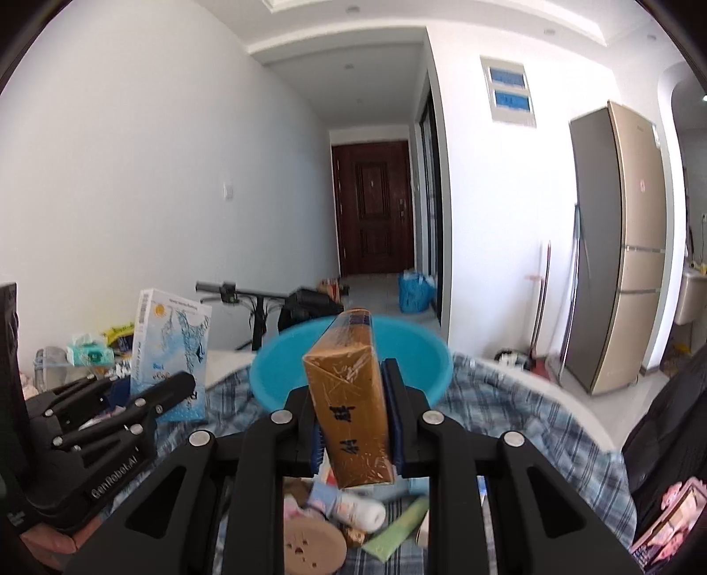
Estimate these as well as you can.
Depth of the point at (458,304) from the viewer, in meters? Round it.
1.61 m.
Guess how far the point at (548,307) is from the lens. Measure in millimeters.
1498 mm.
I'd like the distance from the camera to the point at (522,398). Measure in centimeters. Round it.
39 cm.
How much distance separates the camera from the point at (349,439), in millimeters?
76 mm.
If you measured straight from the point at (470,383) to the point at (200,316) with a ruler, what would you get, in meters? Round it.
0.48 m.
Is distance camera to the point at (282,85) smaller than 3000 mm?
Yes.
